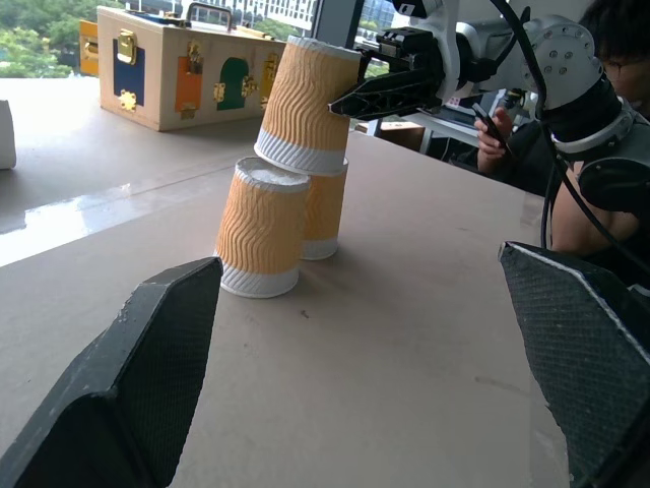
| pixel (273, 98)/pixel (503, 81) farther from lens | pixel (503, 81) |
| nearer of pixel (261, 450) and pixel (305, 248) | pixel (261, 450) |
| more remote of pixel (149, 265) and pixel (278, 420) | pixel (149, 265) |
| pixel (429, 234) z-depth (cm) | 47 |
